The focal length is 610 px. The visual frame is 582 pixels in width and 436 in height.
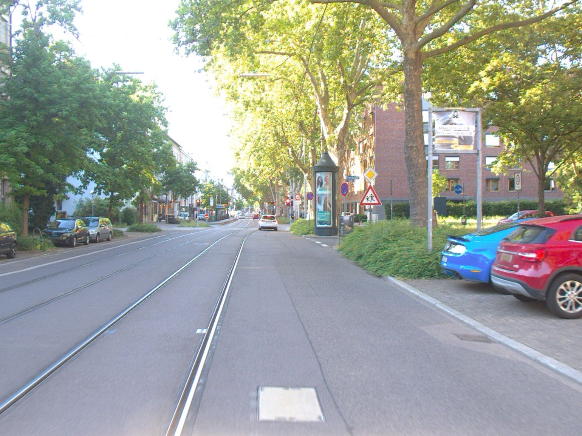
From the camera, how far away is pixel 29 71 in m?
27.4

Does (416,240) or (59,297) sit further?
(416,240)

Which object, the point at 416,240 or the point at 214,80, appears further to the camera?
the point at 214,80

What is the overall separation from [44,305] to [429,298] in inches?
274

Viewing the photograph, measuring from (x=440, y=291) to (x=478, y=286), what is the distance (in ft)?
3.29

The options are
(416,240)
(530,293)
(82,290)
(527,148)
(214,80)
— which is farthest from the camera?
(214,80)

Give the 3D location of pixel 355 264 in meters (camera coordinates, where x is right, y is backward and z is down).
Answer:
(1.97, -18.88, 1.36)

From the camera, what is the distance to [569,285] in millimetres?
9495

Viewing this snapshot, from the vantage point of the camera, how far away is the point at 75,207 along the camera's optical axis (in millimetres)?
70257

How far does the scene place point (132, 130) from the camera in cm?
4222

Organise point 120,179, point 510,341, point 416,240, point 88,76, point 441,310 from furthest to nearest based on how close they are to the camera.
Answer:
point 120,179
point 88,76
point 416,240
point 441,310
point 510,341

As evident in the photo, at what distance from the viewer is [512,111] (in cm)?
2773

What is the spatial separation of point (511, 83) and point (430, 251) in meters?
18.1

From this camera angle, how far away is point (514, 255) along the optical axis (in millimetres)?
9928

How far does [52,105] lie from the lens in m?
26.9

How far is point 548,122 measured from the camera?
26861 mm

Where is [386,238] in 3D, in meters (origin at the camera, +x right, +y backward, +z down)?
(2.66, -17.08, 0.55)

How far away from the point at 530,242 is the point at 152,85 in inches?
2047

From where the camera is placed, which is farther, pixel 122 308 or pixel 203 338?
pixel 122 308

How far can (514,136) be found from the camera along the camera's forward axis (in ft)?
104

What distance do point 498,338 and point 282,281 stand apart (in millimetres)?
6338

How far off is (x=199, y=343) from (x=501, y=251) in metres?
5.87

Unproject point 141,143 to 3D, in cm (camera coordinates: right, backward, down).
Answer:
(-1131, -4583, -537)
